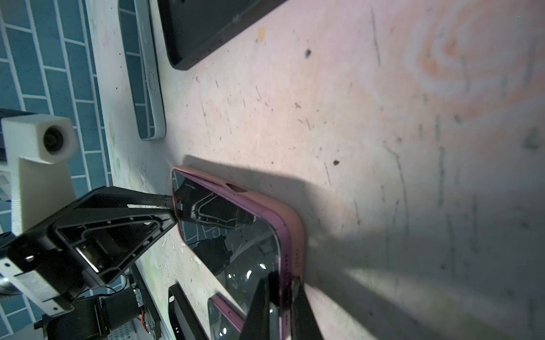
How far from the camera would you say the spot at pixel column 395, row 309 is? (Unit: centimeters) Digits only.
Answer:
7.5
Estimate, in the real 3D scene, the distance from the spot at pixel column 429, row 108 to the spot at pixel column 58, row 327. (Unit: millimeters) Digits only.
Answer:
555
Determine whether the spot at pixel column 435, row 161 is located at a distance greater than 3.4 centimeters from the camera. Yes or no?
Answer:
yes
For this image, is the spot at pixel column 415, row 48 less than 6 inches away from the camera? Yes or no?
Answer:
yes
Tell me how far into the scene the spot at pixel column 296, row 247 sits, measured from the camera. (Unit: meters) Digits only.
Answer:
0.093
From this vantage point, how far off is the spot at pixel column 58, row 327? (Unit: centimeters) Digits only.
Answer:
32.3
